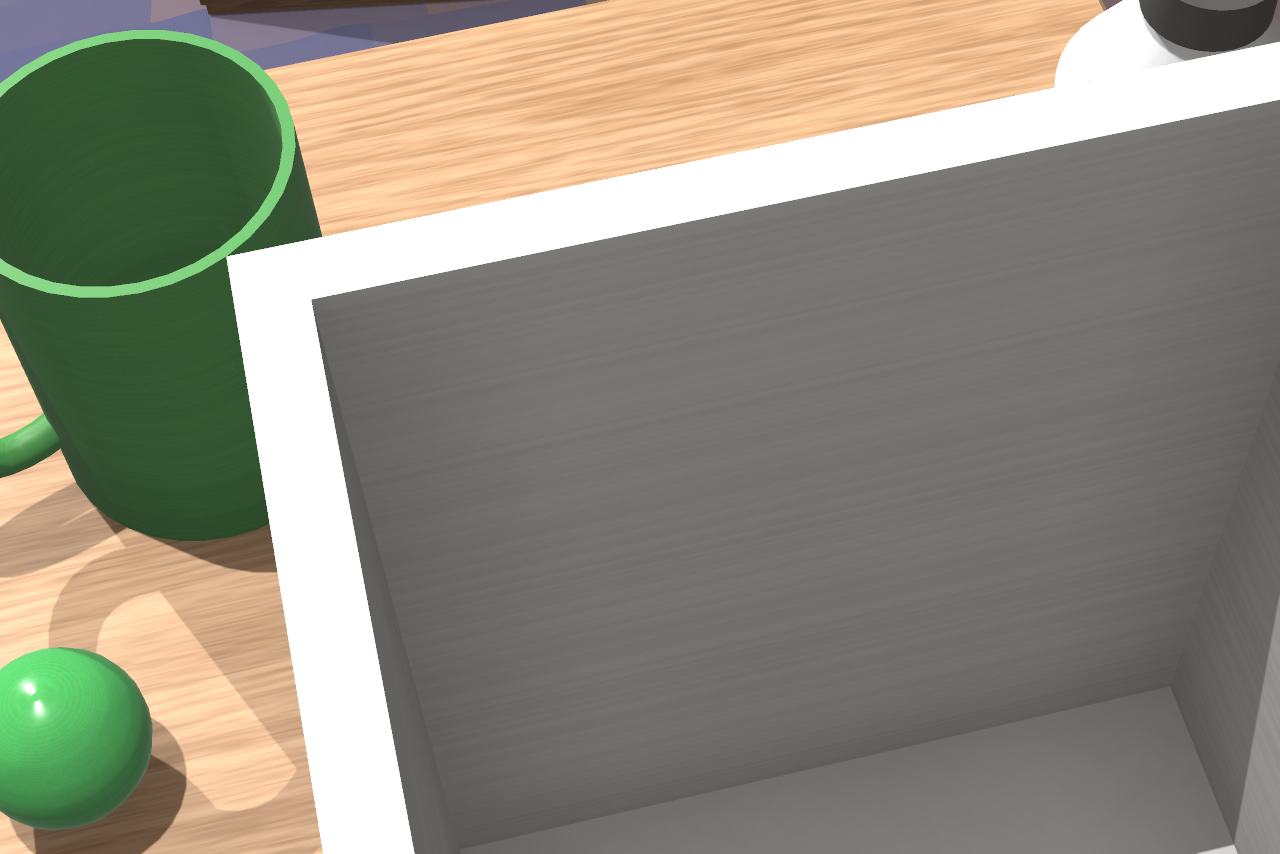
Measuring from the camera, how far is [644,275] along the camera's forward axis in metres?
0.370

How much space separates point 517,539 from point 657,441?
36mm

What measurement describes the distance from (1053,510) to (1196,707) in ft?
0.316

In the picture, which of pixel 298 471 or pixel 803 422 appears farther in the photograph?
pixel 803 422

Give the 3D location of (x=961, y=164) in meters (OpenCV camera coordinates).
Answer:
(0.052, -0.042, 0.366)

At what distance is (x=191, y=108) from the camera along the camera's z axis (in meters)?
0.565

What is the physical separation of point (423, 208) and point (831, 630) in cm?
21.8

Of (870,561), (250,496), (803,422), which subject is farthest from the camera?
(250,496)

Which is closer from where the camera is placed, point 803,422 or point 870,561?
point 803,422

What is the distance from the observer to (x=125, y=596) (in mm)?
582

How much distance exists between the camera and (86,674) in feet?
1.725

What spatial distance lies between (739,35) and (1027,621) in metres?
0.244

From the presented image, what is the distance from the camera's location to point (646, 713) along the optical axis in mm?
500

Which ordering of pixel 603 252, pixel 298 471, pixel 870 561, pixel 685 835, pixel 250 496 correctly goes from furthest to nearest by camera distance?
pixel 250 496 → pixel 685 835 → pixel 870 561 → pixel 603 252 → pixel 298 471

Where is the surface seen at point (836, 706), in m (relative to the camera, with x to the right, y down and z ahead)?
(0.045, 0.064, 0.519)

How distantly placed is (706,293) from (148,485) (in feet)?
0.774

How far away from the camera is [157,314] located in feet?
1.675

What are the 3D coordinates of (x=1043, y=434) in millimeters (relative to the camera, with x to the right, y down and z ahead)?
(78, 1, 441)

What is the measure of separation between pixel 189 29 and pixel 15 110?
4.786 ft

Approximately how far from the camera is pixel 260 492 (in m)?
0.580

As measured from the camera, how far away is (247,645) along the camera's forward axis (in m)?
0.573

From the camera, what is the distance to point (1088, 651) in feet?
1.726

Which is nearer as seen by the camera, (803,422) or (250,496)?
(803,422)
